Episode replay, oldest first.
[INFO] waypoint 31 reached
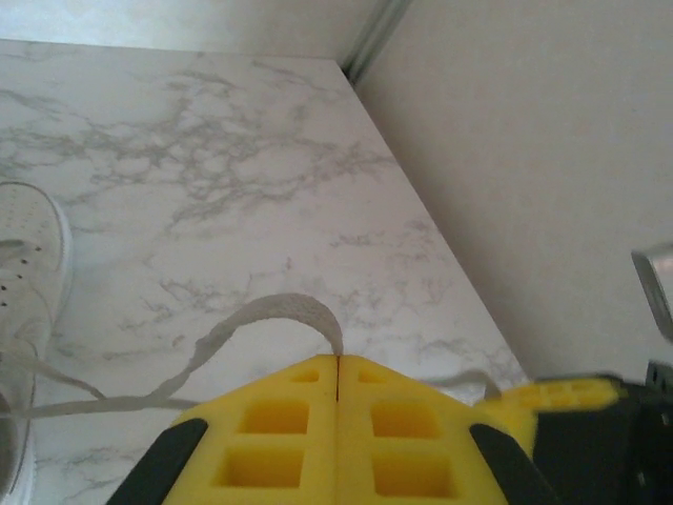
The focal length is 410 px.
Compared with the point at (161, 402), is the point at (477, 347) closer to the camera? Nope
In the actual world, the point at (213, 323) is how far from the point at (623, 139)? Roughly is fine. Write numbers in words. Fifty-one centimetres
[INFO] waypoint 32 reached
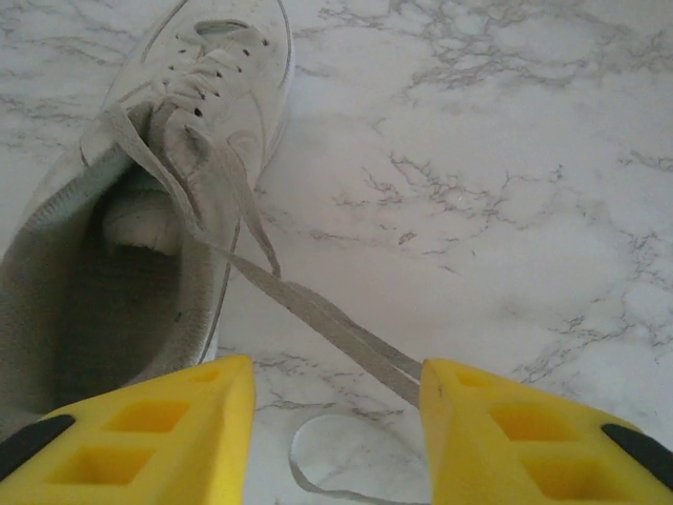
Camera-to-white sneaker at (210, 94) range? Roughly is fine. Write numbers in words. Seventeen centimetres
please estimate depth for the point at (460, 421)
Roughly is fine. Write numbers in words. Seven centimetres
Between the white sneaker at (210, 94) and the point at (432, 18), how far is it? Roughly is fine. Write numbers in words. Twenty-six centimetres
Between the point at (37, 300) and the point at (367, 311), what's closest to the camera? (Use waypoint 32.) The point at (37, 300)
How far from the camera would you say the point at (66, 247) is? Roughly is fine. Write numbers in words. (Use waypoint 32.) Fourteen centimetres
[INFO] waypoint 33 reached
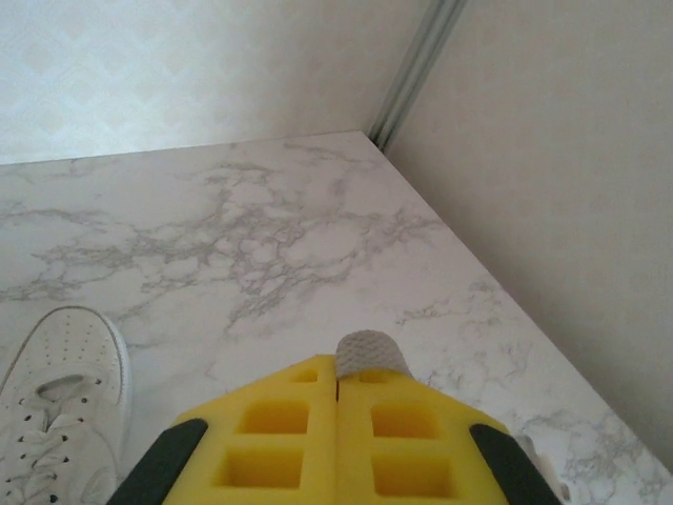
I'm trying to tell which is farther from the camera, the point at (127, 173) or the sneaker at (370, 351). The point at (127, 173)
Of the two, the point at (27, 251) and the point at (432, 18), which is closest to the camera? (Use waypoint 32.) The point at (27, 251)
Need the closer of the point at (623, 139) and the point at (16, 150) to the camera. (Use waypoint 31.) The point at (16, 150)
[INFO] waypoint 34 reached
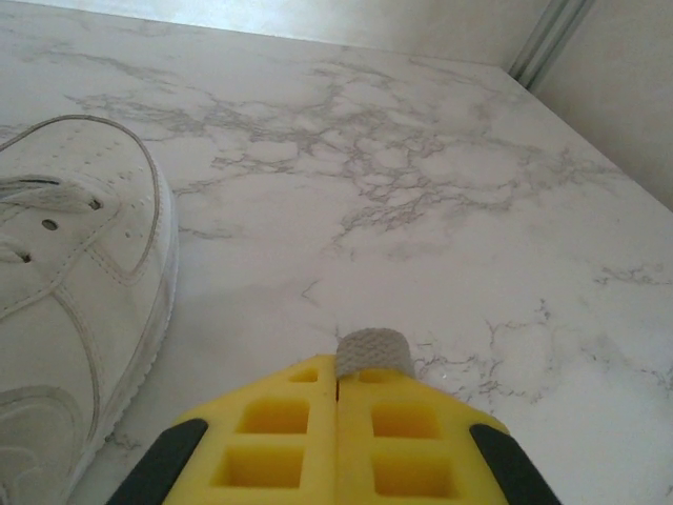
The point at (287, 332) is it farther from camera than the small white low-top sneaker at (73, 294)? Yep
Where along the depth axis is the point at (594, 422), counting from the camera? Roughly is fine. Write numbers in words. Twenty-one centimetres
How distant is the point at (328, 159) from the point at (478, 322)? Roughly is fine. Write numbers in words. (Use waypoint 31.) Thirty-two centimetres
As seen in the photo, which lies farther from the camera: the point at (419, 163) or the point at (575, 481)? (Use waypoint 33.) The point at (419, 163)
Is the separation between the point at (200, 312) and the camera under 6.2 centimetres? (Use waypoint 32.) Nope
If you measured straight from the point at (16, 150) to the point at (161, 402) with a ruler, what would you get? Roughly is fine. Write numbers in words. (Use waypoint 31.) Twenty-nine centimetres
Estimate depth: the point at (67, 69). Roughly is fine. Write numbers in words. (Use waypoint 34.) Twenty-eight centimetres
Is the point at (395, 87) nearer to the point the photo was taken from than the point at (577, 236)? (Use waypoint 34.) Nope
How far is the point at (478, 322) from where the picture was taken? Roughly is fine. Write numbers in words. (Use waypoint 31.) Fifty-nine centimetres
